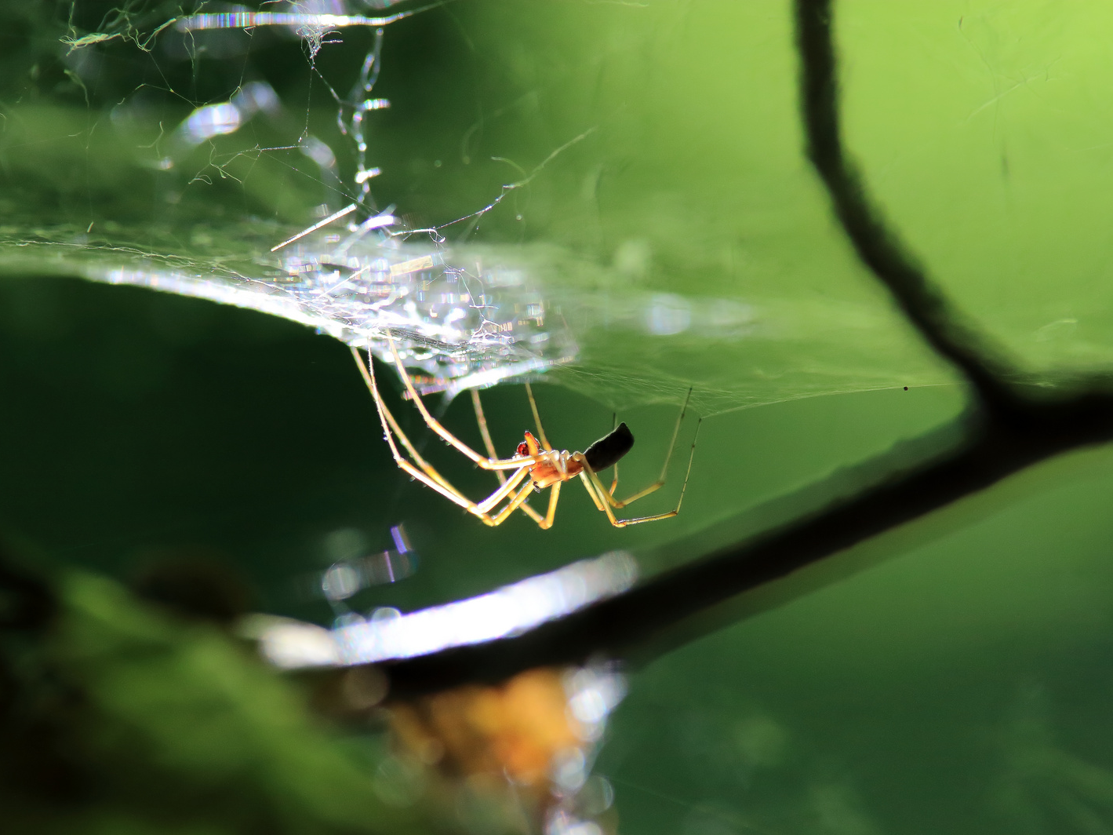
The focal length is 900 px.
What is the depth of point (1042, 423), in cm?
2.2
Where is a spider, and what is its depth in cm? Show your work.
Pixel: (523, 460)
Edge pixels: (380, 427), (683, 498)
Size in pixels = √((683 - 380)² + (498 - 427)²) = 311 px
True size ≈ 1.4 cm
Distance = focal length × true size / size in pixels = 900 × 1.4 / 311 = 4.1 cm
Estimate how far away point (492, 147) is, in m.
0.03
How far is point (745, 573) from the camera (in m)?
0.02
